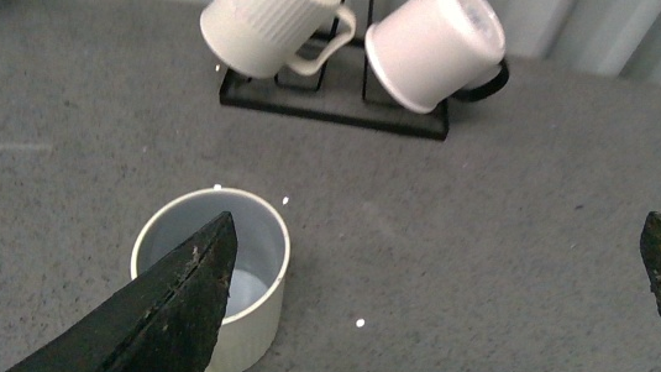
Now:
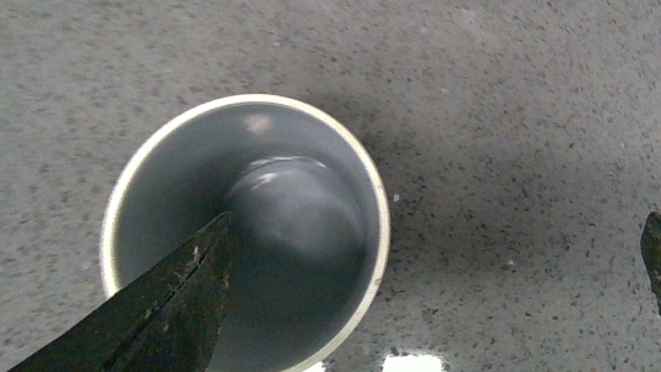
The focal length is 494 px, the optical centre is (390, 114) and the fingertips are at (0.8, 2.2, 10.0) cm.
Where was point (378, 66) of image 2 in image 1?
[298, 217]
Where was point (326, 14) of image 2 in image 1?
[268, 184]
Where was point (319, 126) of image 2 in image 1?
[265, 223]
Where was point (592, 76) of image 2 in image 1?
[438, 231]
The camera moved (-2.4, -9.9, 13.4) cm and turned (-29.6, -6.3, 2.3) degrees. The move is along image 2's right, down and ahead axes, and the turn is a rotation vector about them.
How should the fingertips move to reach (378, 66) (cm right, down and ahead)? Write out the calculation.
Same point in image 1: (298, 217)
Lens distortion: small
Without the rotation = (298, 217) rotated by (29.6, 6.3, -2.3) degrees = (352, -42)
Shift in y = -42 - 66 = -108 px
Pixels from centre = -42 - 114 = -156 px
Depth = (focal length × move down - pixels from centre × move ahead) / shift = (494 × (-9.9) - (-156) × 13.4) / (-108) = (-4890.6 - (-2090.4)) / (-108) = -2800.2 / (-108) = 25.9 cm
Right of the camera = (x - centre x) × depth / focal length = (378 - 390) × 25.9 / 494 = -0.6 cm
Down from the camera = (y - centre y) × depth / focal length = (66 - 114) × 25.9 / 494 = -2.5 cm
Offset = (right, down, depth) - fingertips = (-0.6, -2.5, 25.9) - (0.8, 2.2, 10.0) = (-1.4, -4.7, 15.9) cm
Is that point where the fingertips would close? no
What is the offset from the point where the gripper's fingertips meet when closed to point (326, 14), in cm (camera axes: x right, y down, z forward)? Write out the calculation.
Same point in image 1: (268, 184)
Lens distortion: small
Without the rotation = (268, 184) rotated by (29.6, 6.3, -2.3) degrees = (317, -76)
Shift in y = -76 - 14 = -90 px
Pixels from centre = -76 - 114 = -190 px
Depth = (focal length × move down - pixels from centre × move ahead) / shift = (494 × (-9.9) - (-190) × 13.4) / (-90) = (-4890.6 - (-2546)) / (-90) = -2344.6 / (-90) = 26.1 cm
Right of the camera = (x - centre x) × depth / focal length = (326 - 390) × 26.1 / 494 = -3.4 cm
Down from the camera = (y - centre y) × depth / focal length = (14 - 114) × 26.1 / 494 = -5.3 cm
Offset = (right, down, depth) - fingertips = (-3.4, -5.3, 26.1) - (0.8, 2.2, 10.0) = (-4.2, -7.5, 16.1) cm
Is that point where the fingertips would close? no
